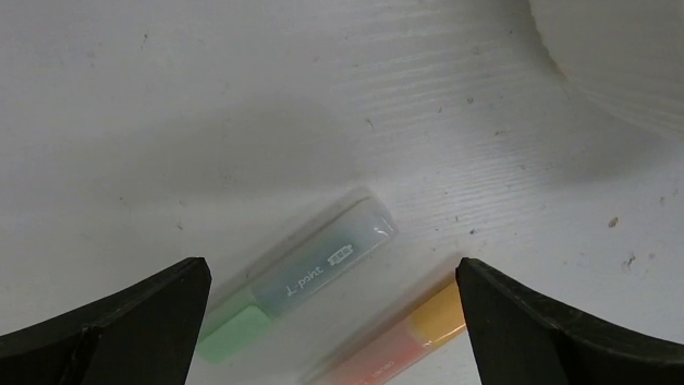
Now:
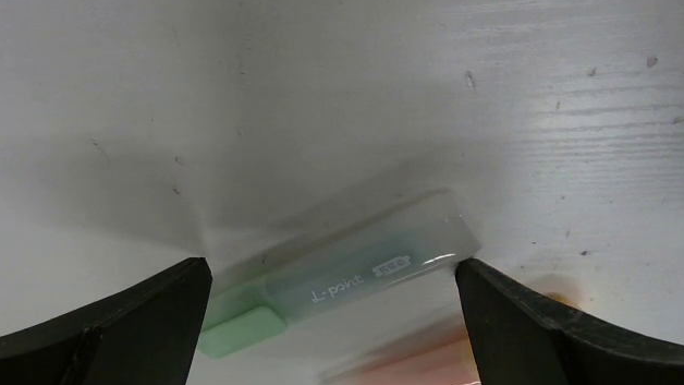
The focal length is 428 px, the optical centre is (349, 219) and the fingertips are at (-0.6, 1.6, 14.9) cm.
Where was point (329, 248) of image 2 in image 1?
[295, 253]
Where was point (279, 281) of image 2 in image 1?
[261, 284]
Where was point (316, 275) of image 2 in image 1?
[288, 274]
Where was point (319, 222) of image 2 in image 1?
[285, 236]
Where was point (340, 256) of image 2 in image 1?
[303, 257]
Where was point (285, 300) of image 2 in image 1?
[267, 298]
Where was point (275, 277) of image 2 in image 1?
[257, 282]
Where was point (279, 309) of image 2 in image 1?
[263, 307]
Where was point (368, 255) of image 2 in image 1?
[323, 251]
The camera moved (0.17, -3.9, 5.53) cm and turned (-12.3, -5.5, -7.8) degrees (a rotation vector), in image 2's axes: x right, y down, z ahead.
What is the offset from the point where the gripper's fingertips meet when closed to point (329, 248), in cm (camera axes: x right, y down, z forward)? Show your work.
In image 1: (295, 253)
Lens distortion: small
Corrected for the turn = (295, 253) rotated by (12.3, 5.5, 7.8) degrees = (338, 156)
Parallax in y = 156 - 248 = -92 px
Pixels from centre = 156 - 219 = -63 px
Depth = (focal length * move down - pixels from centre * move ahead) / parallax = (428 * (-3.9) - (-63) * 5.53) / (-92) = (-1669.2 - (-348.39)) / (-92) = -1320.81 / (-92) = 14.4 cm
Right of the camera = (x - centre x) * depth / focal length = (329 - 349) * 14.4 / 428 = -0.7 cm
Down from the camera = (y - centre y) * depth / focal length = (248 - 219) * 14.4 / 428 = 1.0 cm
From the fingertips = (right, down, depth) - fingertips = (-0.7, 1.0, 14.4) - (-0.6, 1.6, 14.9) = (-0.1, -0.6, -0.5) cm
Would the fingertips close on that exact spot? yes
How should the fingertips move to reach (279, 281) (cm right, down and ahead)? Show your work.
In image 1: (261, 284)
Lens distortion: small
Corrected for the turn = (261, 284) rotated by (12.3, 5.5, 7.8) degrees = (302, 182)
Parallax in y = 182 - 281 = -99 px
Pixels from centre = 182 - 219 = -37 px
Depth = (focal length * move down - pixels from centre * move ahead) / parallax = (428 * (-3.9) - (-37) * 5.53) / (-99) = (-1669.2 - (-204.61)) / (-99) = -1464.59 / (-99) = 14.8 cm
Right of the camera = (x - centre x) * depth / focal length = (279 - 349) * 14.8 / 428 = -2.4 cm
Down from the camera = (y - centre y) * depth / focal length = (281 - 219) * 14.8 / 428 = 2.1 cm
From the fingertips = (right, down, depth) - fingertips = (-2.4, 2.1, 14.8) - (-0.6, 1.6, 14.9) = (-1.8, 0.5, -0.1) cm
Would the fingertips close on that exact spot? yes
